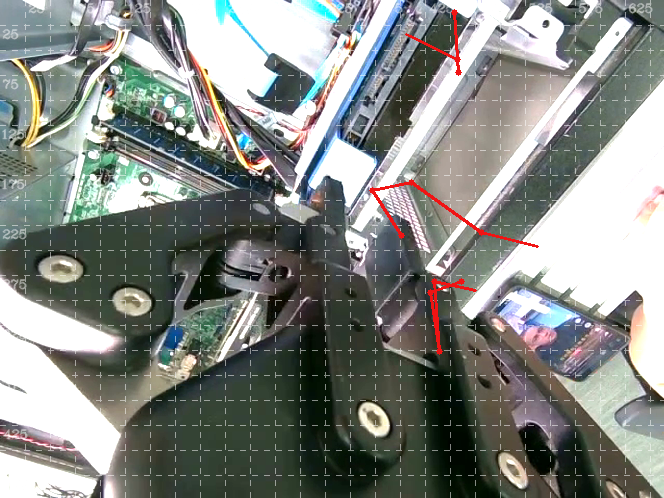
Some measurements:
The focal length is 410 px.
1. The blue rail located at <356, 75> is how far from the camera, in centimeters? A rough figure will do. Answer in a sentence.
From the viewpoint of this photo, the blue rail located at <356, 75> is 18 cm away.
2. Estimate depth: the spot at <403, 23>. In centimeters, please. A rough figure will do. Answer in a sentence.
Measured from the camera, the spot at <403, 23> is 17 cm away.
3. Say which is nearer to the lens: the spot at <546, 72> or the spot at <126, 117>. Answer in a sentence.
For the spot at <546, 72> versus the spot at <126, 117>, closer to the camera is the spot at <546, 72>.
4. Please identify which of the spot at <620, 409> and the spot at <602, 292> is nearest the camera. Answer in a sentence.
Of the spot at <620, 409> and the spot at <602, 292>, the one in front from the camera's view is the spot at <602, 292>.
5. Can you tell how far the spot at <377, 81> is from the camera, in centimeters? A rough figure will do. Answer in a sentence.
From the lens, the spot at <377, 81> is about 18 cm away.
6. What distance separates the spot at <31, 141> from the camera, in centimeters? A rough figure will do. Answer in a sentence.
Measured from the camera, the spot at <31, 141> is 31 cm away.
